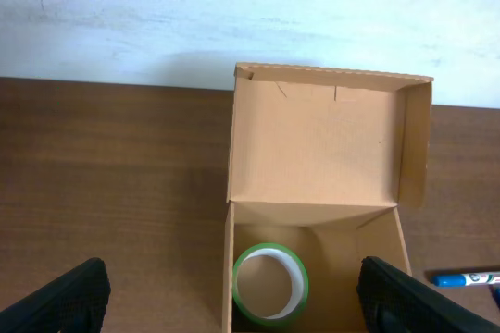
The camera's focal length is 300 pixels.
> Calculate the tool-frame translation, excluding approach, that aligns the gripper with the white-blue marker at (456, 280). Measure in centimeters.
Shift 29.2 cm right and 23.9 cm down.
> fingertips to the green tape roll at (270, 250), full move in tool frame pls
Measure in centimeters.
It's 4.0 cm right, 18.0 cm down and 21.4 cm forward in the gripper's frame.
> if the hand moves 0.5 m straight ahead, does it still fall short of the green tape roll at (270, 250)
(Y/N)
N
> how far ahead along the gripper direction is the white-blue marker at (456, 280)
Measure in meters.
Still 0.220 m.
